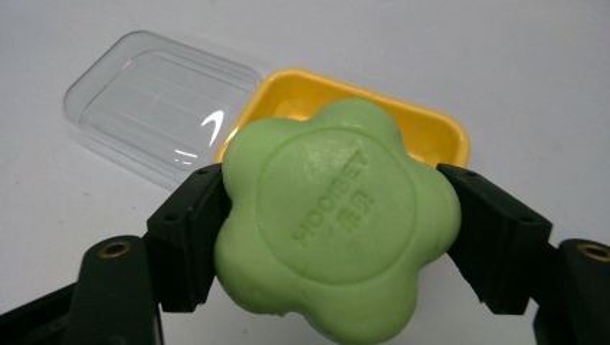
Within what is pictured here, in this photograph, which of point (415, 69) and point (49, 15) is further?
point (49, 15)

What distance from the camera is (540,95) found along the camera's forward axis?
0.747ft

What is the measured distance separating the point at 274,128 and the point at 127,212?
0.168m

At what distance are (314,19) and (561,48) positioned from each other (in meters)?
0.201

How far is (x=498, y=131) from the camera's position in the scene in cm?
21.6

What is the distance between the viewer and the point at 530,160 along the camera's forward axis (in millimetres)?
205

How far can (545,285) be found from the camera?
2.60 inches

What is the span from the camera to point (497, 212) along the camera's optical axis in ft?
0.234

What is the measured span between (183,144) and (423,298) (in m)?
0.184

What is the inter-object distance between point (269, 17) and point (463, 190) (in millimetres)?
253

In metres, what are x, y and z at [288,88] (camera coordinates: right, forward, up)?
(-0.011, 0.206, 0.055)

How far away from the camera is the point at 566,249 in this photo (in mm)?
64

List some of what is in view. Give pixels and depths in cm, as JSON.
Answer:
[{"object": "green flower-shaped soap", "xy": [334, 219], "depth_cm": 6.9}, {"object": "dish", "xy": [317, 94], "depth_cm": 20.2}]

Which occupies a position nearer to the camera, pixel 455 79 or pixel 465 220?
pixel 465 220

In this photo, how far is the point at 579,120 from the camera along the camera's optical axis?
0.714 ft

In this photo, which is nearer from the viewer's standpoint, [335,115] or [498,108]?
[335,115]

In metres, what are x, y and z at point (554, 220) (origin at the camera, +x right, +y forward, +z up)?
(0.151, 0.187, -0.029)

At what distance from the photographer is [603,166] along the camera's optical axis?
0.661 ft
